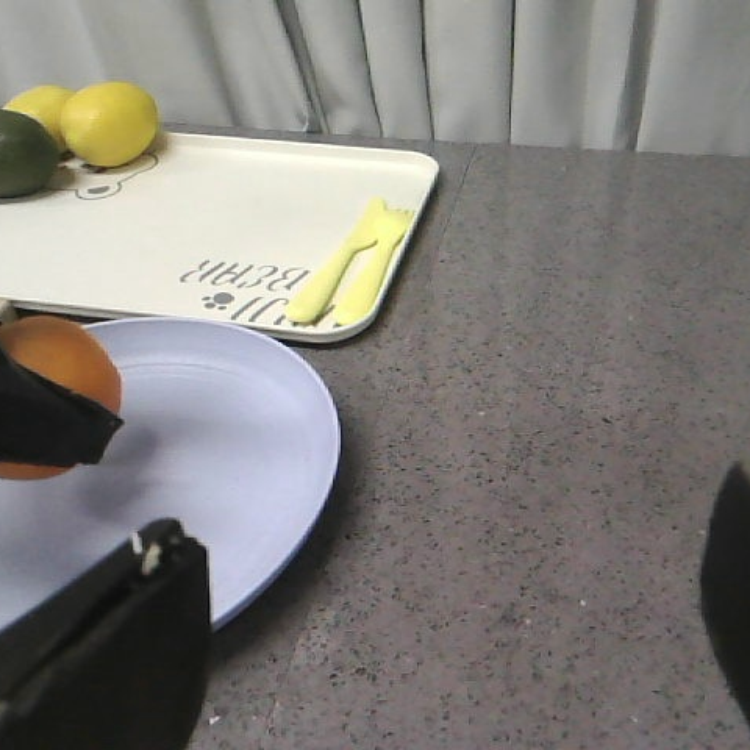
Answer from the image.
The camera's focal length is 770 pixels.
[request] Splitting the photo into two halves along a vertical line through the gripper, is the orange @ 77,357 missing from the left or right part?
[reply] right
[request] Suppose the plate @ 235,453 gets bumped rightward in the photo. Does that move it toward the centre?
[reply] yes
[request] In the camera view, is neither 'the gripper is left of the orange @ 77,357' nor 'the orange @ 77,357 is right of the gripper' false?
[reply] no
